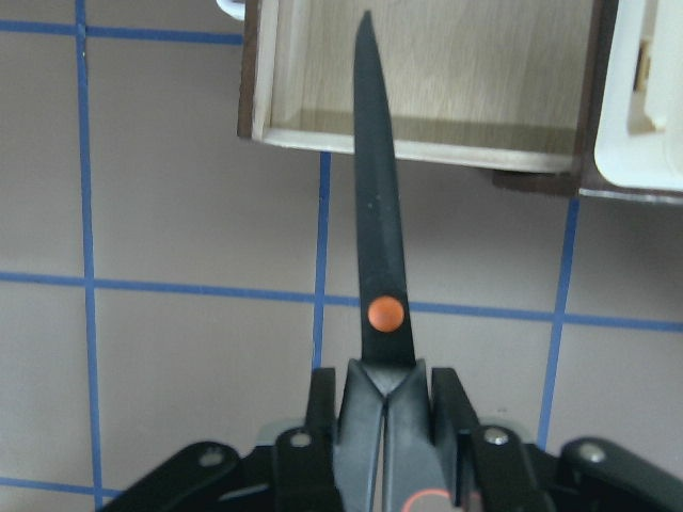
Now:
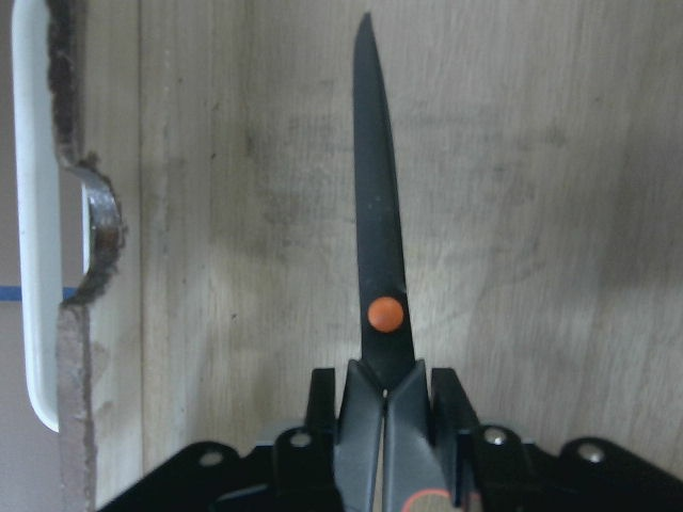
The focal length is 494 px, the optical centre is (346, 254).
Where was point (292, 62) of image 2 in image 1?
out of view
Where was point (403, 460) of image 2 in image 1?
moved
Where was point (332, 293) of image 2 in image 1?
out of view
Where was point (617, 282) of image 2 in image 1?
out of view
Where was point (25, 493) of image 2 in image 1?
[156, 190]
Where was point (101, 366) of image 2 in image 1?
out of view
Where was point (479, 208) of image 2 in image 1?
out of view
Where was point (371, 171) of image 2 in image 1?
moved
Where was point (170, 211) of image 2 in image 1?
out of view
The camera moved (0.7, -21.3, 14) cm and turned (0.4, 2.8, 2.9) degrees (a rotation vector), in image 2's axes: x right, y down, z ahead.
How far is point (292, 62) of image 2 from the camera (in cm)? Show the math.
In image 1: out of view, so can't triangulate
Depth ≈ 18.9 cm
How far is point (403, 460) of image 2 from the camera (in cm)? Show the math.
In image 1: it moved, so can't triangulate
Depth ≈ 14.1 cm
